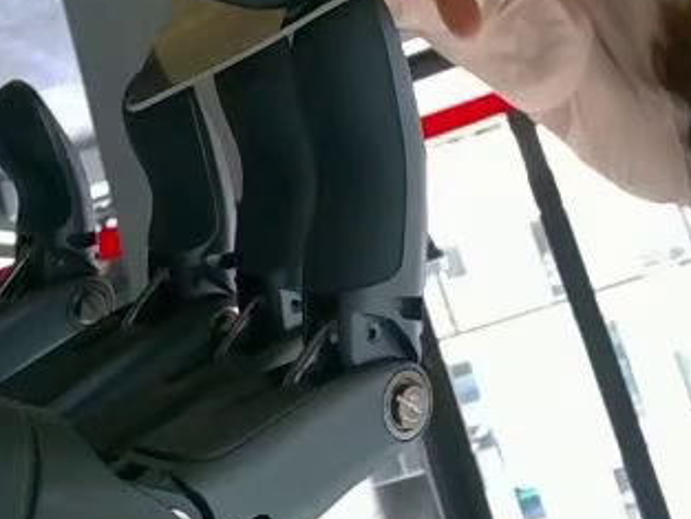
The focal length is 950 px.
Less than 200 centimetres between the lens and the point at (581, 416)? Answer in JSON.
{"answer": false}

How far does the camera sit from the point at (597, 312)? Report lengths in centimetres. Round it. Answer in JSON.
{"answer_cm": 352}

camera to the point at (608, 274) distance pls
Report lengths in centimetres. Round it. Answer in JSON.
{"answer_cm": 355}

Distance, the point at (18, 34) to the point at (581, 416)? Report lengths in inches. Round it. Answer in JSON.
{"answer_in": 91}

